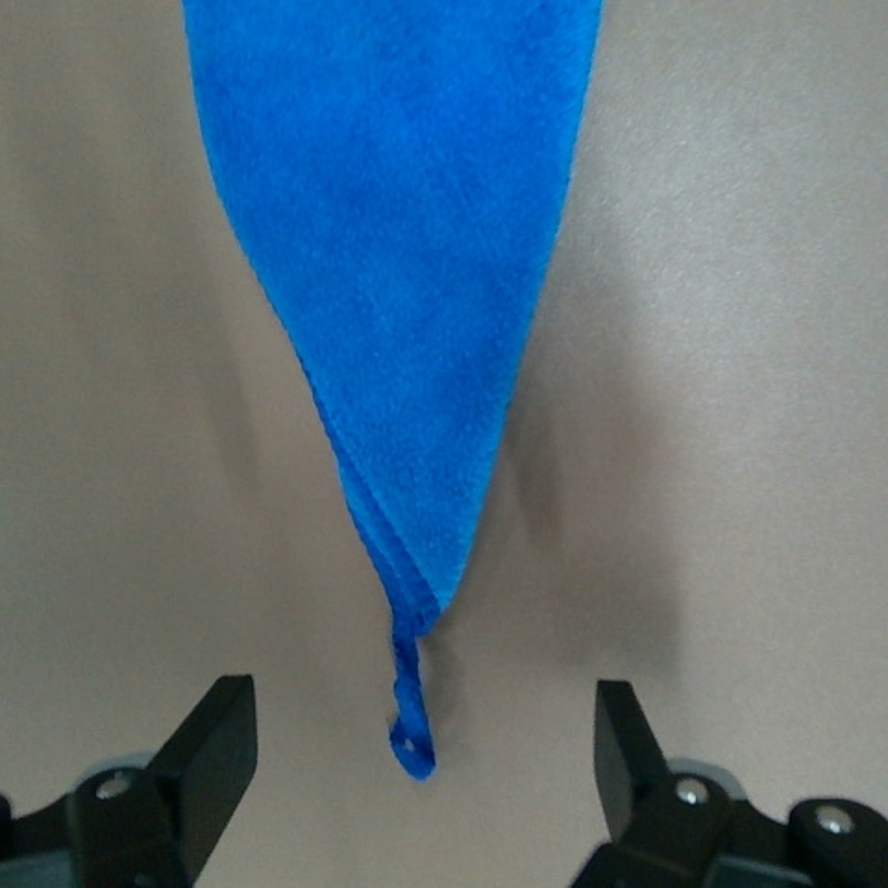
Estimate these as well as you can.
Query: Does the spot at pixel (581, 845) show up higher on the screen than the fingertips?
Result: no
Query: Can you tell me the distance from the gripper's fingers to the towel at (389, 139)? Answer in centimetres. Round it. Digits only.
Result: 13
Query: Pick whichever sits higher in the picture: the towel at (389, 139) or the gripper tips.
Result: the towel at (389, 139)
